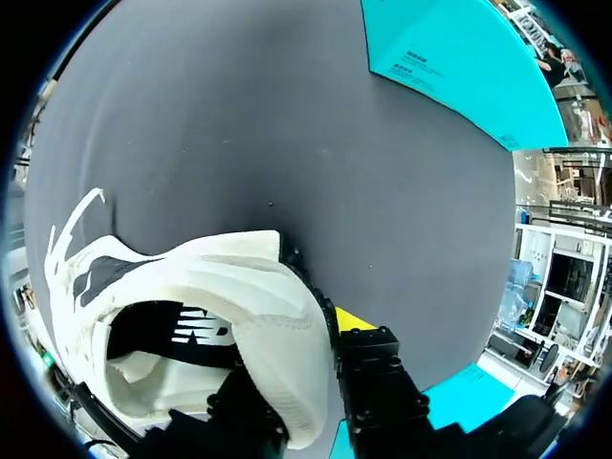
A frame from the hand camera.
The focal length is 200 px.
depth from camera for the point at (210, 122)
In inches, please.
4.7 in
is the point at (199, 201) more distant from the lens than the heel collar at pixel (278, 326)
yes
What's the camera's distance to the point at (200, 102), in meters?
0.115 m
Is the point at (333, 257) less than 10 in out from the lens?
yes
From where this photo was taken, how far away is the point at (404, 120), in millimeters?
157 mm
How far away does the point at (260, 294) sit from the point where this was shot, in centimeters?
7.4 cm
